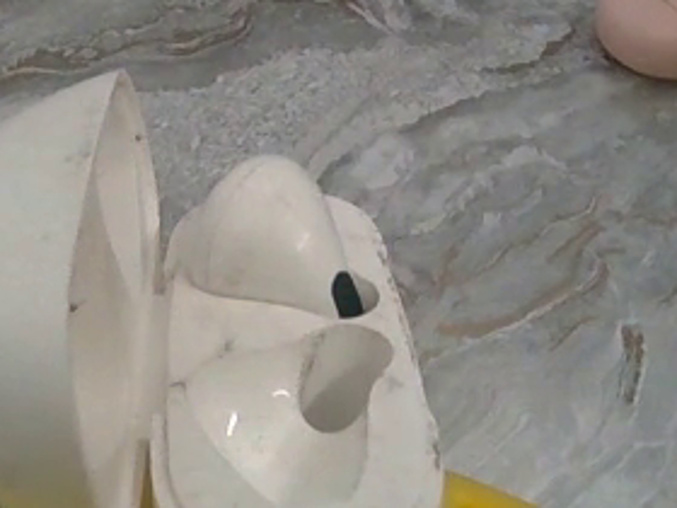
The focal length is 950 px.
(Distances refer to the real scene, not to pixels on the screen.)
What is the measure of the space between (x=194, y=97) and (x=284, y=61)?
3.4 cm

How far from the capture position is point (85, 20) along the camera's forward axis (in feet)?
1.086

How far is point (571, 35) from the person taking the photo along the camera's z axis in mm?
331

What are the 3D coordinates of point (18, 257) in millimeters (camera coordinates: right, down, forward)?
(-20, 0, 59)

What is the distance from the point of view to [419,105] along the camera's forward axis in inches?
12.14

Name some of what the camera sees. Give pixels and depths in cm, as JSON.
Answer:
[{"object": "open charging case", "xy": [291, 492], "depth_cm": 6.2}, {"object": "pink disc", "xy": [675, 22], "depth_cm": 30.7}]

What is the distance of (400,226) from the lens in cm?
27.9

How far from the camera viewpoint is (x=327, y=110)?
1.006 feet

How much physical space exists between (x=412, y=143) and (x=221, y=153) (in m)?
0.060

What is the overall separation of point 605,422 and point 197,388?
0.192 metres

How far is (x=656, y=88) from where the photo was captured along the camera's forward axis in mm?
315

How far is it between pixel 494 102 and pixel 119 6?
139mm

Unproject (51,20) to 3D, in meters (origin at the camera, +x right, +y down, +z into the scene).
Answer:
(-0.103, -0.084, 0.331)

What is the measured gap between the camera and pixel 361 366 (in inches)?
2.90

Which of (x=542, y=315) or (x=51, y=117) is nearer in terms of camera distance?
(x=51, y=117)

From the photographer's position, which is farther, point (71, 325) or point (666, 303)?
point (666, 303)

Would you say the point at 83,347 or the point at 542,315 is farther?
the point at 542,315

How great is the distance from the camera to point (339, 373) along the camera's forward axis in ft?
0.241
